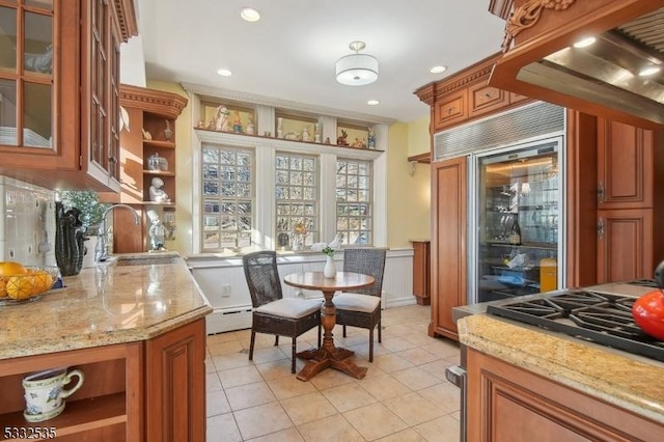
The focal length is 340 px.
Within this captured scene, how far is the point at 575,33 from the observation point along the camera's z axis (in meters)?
0.82

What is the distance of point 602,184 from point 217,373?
3.12 m

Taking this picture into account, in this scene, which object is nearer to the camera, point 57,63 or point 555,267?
point 57,63

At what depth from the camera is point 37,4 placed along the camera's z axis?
4.02 feet

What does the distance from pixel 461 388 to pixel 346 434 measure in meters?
1.24

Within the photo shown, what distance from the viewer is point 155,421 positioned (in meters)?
1.08

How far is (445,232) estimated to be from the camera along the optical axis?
3.47 m

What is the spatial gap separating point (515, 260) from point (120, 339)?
9.93 feet

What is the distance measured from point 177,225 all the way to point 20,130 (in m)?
2.63

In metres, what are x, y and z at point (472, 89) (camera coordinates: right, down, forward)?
(1.30, -1.21, 3.15)

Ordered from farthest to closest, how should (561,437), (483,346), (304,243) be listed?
(304,243), (483,346), (561,437)

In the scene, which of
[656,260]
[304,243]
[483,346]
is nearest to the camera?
[483,346]

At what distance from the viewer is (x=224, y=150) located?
4121 millimetres

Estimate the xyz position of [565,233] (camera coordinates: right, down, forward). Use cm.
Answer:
(163, 9, 238)

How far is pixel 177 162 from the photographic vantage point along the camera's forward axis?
3.72 metres

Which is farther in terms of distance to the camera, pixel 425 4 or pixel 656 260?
pixel 425 4

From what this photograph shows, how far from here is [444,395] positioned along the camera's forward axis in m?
2.46

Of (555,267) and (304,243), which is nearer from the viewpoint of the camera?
(555,267)

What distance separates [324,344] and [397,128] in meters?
3.38

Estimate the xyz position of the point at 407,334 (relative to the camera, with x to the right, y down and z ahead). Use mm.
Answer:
(825, 1246, 3744)

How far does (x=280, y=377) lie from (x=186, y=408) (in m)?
1.62

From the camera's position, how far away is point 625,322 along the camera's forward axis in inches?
37.4

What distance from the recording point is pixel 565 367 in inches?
28.7
